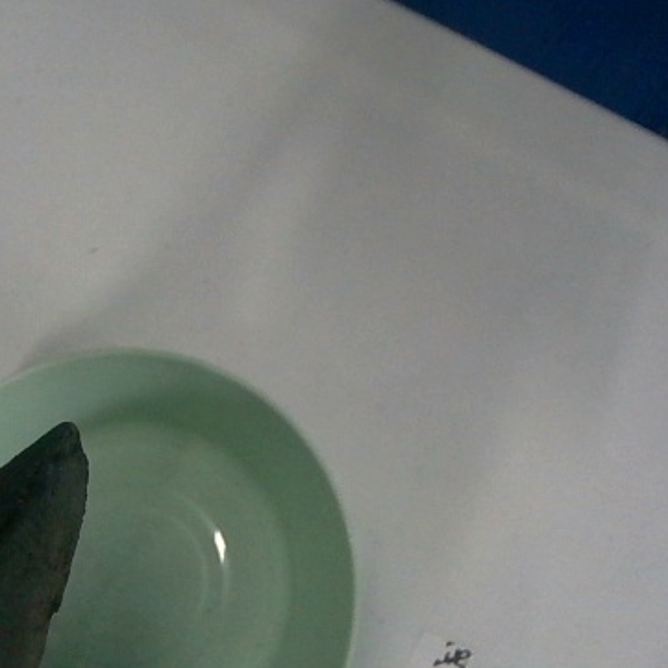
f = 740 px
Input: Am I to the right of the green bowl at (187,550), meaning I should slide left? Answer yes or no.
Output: Yes
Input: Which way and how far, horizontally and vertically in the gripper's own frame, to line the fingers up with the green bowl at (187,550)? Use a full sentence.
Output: The in-plane displacement from the gripper axis to the green bowl at (187,550) amounts to 2.1 inches left and 4.4 inches down.
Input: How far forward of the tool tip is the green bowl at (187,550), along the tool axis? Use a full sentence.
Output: In the pointing direction, the distance still to close between the jaws and the green bowl at (187,550) is 3.0 inches.
